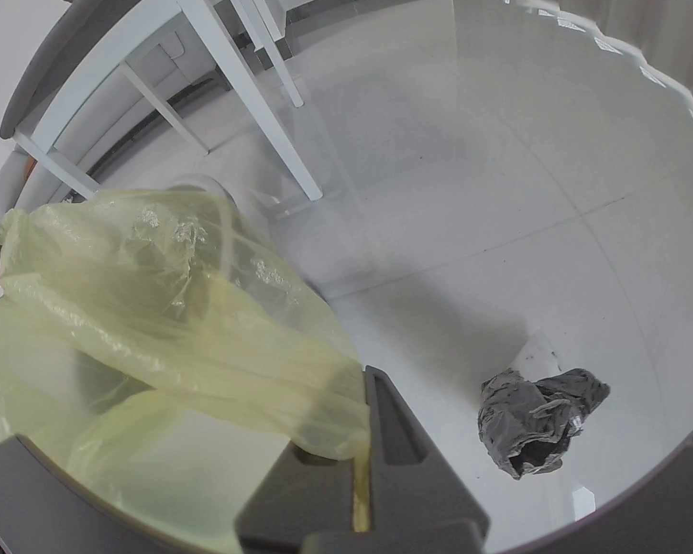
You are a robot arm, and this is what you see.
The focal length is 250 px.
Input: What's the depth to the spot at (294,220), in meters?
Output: 0.444 m
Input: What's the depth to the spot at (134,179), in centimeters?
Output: 84.1 cm
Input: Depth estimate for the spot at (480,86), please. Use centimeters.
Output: 42.5 cm
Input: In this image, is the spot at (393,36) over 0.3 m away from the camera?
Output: Yes
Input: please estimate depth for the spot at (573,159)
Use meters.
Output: 0.303 m
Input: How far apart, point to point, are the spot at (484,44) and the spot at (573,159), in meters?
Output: 0.531 m
